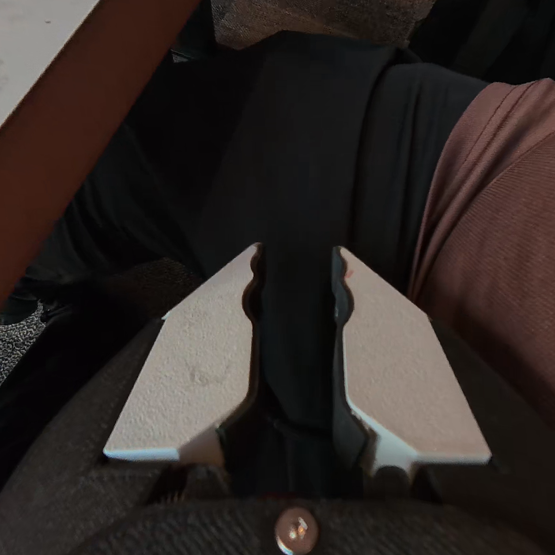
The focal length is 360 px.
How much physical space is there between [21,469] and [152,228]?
20.4 cm

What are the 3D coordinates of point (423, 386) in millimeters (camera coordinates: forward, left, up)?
(73, -32, -24)

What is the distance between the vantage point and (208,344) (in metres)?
0.088

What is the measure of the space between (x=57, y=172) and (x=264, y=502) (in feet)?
0.335

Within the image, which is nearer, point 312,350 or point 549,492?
point 549,492

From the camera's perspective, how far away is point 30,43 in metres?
0.094

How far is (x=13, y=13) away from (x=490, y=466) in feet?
0.488

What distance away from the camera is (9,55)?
0.304ft

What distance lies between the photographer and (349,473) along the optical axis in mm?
135

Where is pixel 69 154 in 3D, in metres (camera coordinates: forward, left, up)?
(0.108, 0.059, 0.035)

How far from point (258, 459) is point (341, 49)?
9.44 inches

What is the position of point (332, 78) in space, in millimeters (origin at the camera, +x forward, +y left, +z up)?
(219, -35, 121)

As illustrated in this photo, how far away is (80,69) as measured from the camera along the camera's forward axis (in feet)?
0.334

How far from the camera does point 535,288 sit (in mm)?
113

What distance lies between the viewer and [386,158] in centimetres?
19.9

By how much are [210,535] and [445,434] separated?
4.4cm

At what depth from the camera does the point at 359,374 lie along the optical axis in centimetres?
7.7

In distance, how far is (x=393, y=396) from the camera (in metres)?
0.072

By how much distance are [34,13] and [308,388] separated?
0.506 ft
